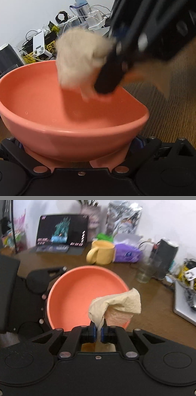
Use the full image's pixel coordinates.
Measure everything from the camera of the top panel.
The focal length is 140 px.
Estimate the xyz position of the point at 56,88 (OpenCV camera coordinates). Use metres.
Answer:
(-0.050, -0.011, 0.162)

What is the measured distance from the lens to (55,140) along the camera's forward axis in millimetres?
65

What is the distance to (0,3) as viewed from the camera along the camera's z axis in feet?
1.398

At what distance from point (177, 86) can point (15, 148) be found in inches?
8.80

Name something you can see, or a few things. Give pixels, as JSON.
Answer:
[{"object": "salmon-pink bowl", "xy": [41, 107]}, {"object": "towel", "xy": [78, 63]}]

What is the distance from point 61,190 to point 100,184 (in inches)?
0.68

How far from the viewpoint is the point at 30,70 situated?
14.5cm

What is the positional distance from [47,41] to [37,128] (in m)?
0.641

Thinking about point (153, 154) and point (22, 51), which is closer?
point (153, 154)

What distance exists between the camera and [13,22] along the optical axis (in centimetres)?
51.1

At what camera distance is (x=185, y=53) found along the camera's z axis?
247 mm

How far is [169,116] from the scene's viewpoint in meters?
0.165

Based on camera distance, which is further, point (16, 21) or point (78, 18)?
point (78, 18)

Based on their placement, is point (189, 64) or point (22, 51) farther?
point (22, 51)

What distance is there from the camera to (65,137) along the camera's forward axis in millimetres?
65

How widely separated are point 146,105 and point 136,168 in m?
0.143

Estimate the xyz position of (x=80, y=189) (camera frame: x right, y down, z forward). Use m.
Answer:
(-0.006, 0.038, 0.048)

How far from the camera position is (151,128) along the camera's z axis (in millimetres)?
164
